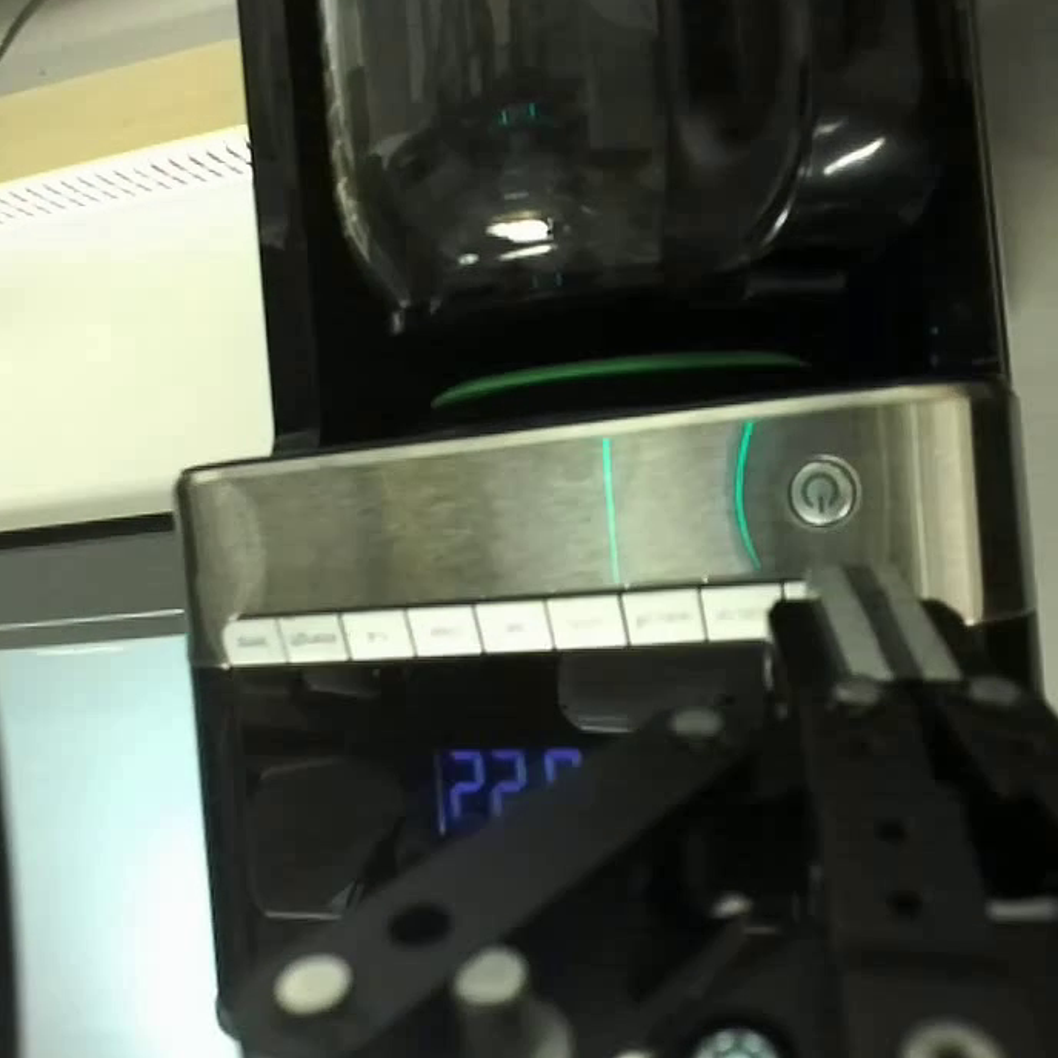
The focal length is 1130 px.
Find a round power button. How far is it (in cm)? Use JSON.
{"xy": [826, 480], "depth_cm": 21.1}
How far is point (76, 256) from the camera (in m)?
0.76
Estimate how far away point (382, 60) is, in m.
0.27
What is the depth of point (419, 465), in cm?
24.1
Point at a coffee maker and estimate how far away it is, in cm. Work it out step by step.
Position in the image: (628, 211)
Edges: (179, 485), (1013, 415)
Apparent span = √((1013 − 179)² + (485 − 415)²) = 837 px
Real span ≈ 18.8 cm
Distance from the camera = focal length × real span ÷ apparent span = 1130 × 18.8 ÷ 837 = 25.4 cm
